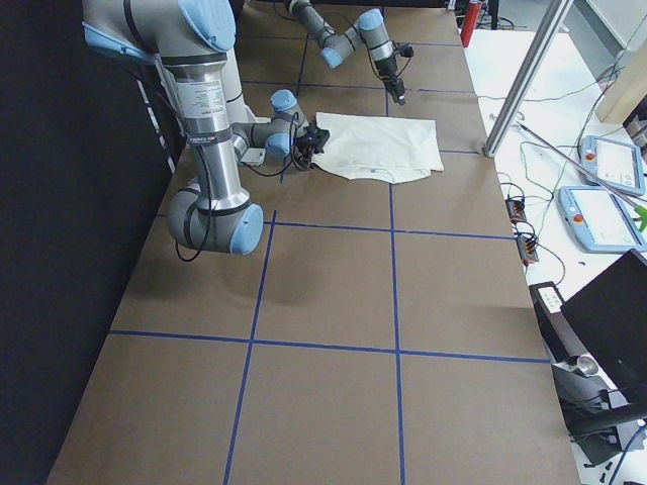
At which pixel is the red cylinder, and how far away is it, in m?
(473, 15), 1.960 m
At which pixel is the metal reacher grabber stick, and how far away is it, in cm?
(643, 201), 144.7 cm
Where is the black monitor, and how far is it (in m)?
(608, 316), 0.874 m
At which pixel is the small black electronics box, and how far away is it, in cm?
(515, 207), 138.0 cm
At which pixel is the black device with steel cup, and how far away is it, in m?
(592, 408), 0.979 m
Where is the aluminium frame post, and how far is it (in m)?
(524, 83), 1.174 m
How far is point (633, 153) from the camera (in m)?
1.572
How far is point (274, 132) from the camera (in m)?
1.080
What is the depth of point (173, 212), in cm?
84.4
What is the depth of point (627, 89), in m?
1.581
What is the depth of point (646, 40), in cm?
148.1
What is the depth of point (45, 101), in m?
0.801
